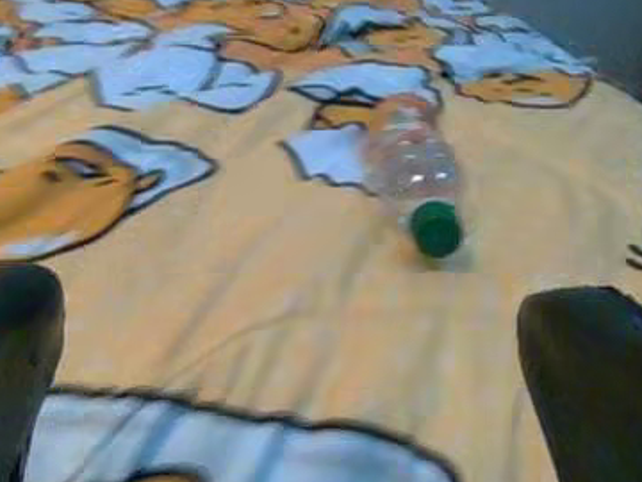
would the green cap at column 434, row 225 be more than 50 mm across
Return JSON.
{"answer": false}
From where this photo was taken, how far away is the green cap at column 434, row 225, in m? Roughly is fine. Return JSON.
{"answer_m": 0.40}
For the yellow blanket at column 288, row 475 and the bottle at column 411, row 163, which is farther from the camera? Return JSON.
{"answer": "bottle"}
